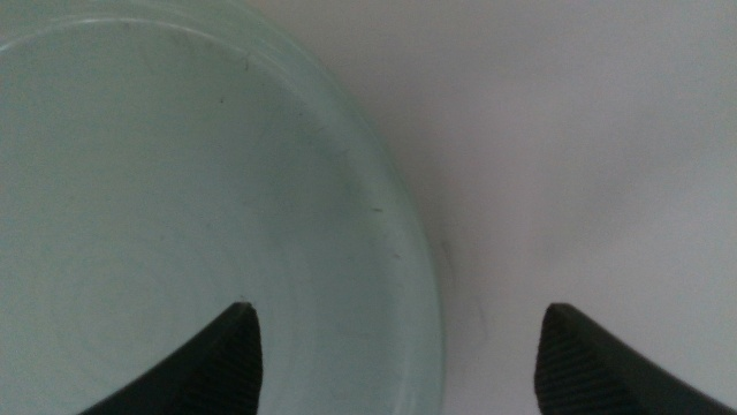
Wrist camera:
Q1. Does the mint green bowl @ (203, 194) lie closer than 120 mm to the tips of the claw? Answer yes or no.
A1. yes

